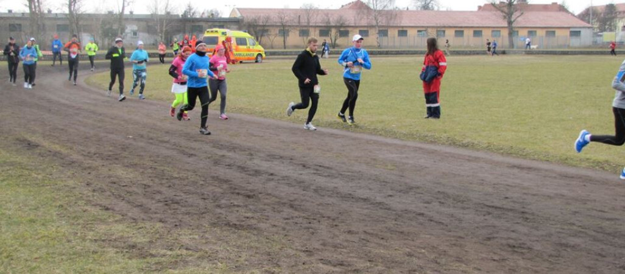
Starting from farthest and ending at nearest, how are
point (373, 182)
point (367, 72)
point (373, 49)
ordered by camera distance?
point (373, 49) > point (367, 72) > point (373, 182)

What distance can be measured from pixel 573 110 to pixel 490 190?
9507mm

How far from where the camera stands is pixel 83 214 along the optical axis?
6.62 meters

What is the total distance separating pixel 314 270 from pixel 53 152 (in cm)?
658

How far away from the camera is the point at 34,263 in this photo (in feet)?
16.9

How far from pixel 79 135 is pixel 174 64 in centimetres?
360

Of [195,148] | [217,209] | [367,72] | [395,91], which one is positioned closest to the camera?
[217,209]

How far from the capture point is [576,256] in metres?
5.54

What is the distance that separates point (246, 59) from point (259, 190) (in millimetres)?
36425

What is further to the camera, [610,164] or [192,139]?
[192,139]

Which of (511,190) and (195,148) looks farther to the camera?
(195,148)

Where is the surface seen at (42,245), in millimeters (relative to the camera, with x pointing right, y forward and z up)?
(-2388, 5582, -961)

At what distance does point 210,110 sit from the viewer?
1712cm

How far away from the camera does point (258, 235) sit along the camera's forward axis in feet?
19.7

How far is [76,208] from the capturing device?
6824mm

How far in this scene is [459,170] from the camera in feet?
30.1

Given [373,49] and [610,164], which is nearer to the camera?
[610,164]

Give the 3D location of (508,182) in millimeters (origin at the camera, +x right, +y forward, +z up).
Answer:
(2615, 8406, -612)

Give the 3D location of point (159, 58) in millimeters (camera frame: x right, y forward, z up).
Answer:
(-11798, 48625, 6028)

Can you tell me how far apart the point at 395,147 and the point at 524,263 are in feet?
19.7

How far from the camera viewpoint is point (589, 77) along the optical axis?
28.3m

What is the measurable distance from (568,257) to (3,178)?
272 inches

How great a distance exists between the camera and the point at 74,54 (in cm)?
2562
